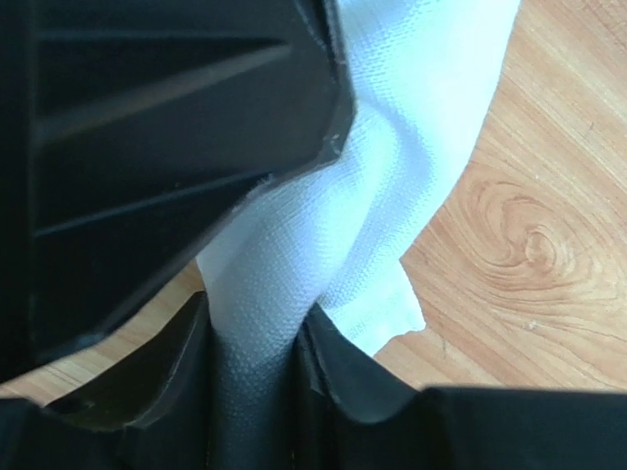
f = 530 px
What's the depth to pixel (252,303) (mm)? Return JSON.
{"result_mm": 109}
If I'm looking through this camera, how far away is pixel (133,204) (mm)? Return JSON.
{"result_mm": 55}
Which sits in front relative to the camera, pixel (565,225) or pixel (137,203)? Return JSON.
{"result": "pixel (137,203)"}
